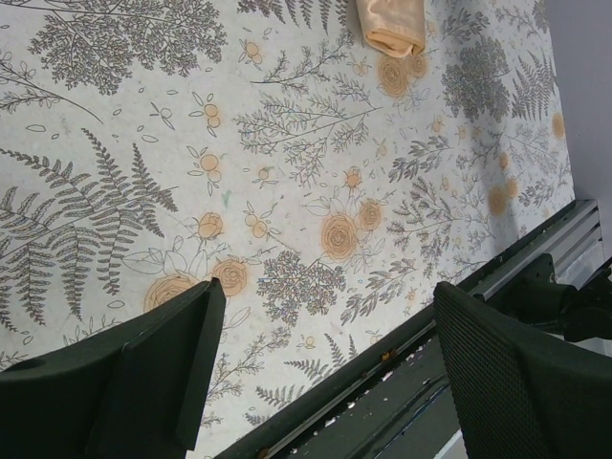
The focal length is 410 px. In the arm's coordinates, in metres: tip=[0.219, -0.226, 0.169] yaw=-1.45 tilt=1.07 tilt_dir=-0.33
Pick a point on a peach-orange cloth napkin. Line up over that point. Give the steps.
Peach-orange cloth napkin: at (399, 29)
Going straight down, the gripper lands at: (178, 268)
Error right in the picture ≈ 0.183 m
Error up in the picture ≈ 0.213 m
Picture right, in the arm's axes = (cos(yaw), sin(yaw)) = (cos(-1.45), sin(-1.45)) = (0.121, -0.993)
Picture up, in the arm's axes = (-sin(yaw), cos(yaw)) = (0.993, 0.121)
Move = error right × picture right + error up × picture up = 0.183 × (0.121, -0.993) + 0.213 × (0.993, 0.121) = (0.234, -0.156) m
New position = tip + move = (0.219, -0.226) + (0.234, -0.156) = (0.453, -0.382) m
Length of the move = √(0.234² + (-0.156)²) = 0.281 m
Already lined up (within 0.02 m)? 0.281 ≥ 0.02, so no
